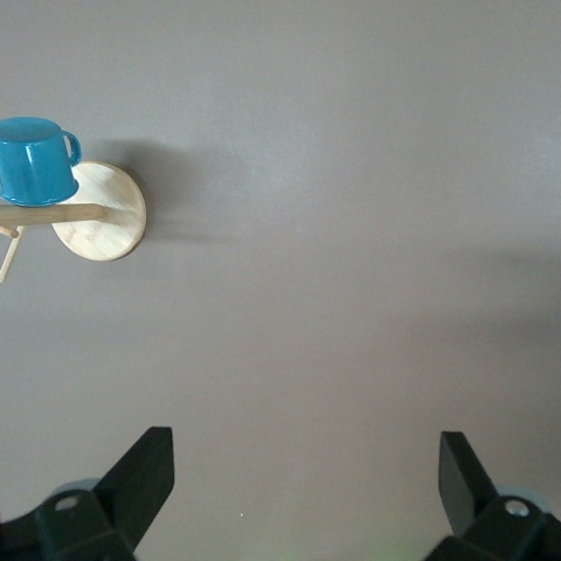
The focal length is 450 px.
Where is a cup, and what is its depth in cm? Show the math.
Location: (34, 164)
Edges: (28, 117), (47, 204)
Apparent size = √((47 - 28)² + (204 - 117)²) = 89 px
Real size ≈ 8.8 cm
Distance = focal length · real size / apparent size = 450 · 8.8 / 89 = 44.5 cm
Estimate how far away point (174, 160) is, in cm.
58.4
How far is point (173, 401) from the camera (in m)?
0.649
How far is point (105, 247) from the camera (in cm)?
60.1
